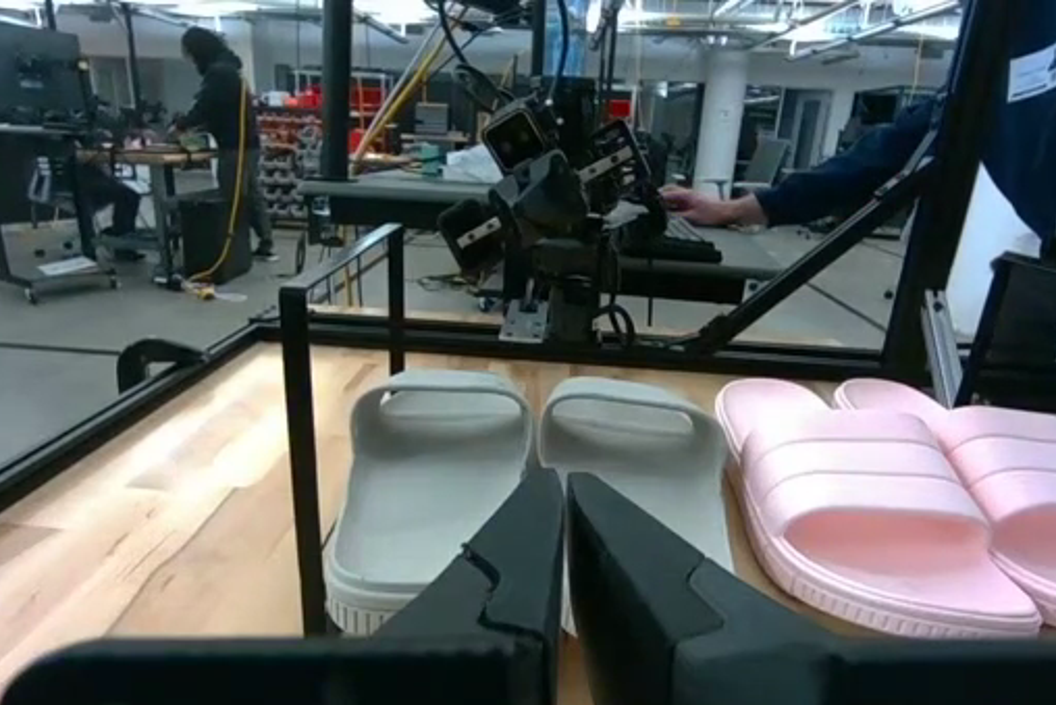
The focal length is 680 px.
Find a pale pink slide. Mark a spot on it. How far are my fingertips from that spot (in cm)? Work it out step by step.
Where the fingertips would meet: pixel (565, 498), depth ≈ 11.0 cm
Pale pink slide: pixel (867, 529), depth ≈ 31.3 cm
Ahead = object depth − fingertip depth = 31.3 − 11.0 = 20.3 cm
Right of the fingertips ≈ 16.1 cm
Down from the fingertips ≈ 5.1 cm
Straight-line distance = √(ahead² + right² + down²) = √(20.3² + 16.1² + 5.1²) = 26.4 cm
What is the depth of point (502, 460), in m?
0.362
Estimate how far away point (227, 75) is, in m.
3.482
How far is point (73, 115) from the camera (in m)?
3.811
